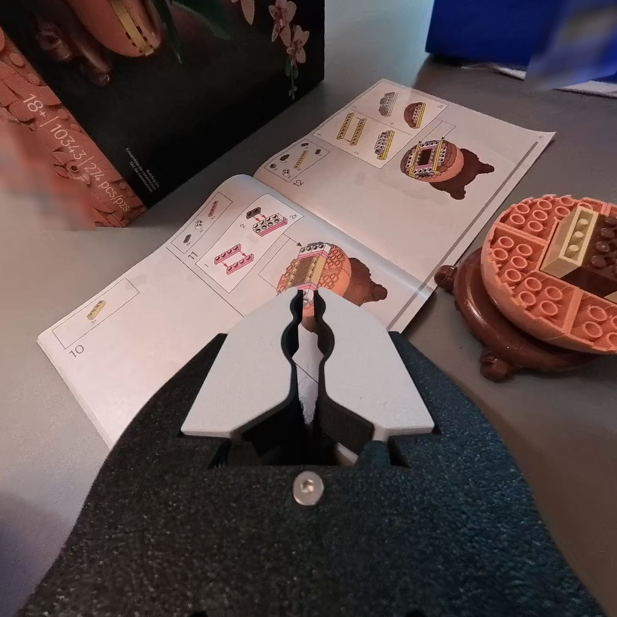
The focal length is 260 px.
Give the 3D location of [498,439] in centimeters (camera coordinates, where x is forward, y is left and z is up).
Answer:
(6.1, -4.5, -3.1)

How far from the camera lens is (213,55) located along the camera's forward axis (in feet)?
0.617

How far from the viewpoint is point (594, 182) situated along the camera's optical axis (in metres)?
0.204

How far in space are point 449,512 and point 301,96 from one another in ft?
1.134

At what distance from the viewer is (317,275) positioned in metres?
0.170

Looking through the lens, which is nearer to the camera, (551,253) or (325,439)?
(551,253)

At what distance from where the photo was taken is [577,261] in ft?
0.331

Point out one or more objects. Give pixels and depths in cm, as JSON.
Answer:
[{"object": "partly built round salmon-pink model", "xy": [540, 287], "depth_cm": 10.8}, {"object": "dark set box", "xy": [133, 100], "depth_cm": 16.8}, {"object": "tan brick", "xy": [574, 247], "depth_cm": 10.4}, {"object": "grey table", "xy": [553, 443], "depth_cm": 13.1}, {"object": "open instruction booklet", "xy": [367, 187], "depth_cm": 21.4}]

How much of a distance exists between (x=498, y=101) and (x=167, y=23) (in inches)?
11.41

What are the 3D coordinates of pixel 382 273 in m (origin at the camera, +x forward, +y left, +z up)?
(0.167, -0.048, 0.022)

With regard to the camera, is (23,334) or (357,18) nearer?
(23,334)

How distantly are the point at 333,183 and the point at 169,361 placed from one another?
0.183m

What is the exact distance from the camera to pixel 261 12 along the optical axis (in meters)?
0.195

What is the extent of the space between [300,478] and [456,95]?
36.0 cm

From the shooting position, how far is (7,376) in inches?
6.31

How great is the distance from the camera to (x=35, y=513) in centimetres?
12.9

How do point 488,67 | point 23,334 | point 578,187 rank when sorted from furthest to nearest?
point 488,67
point 578,187
point 23,334

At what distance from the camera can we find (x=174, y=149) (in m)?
0.205
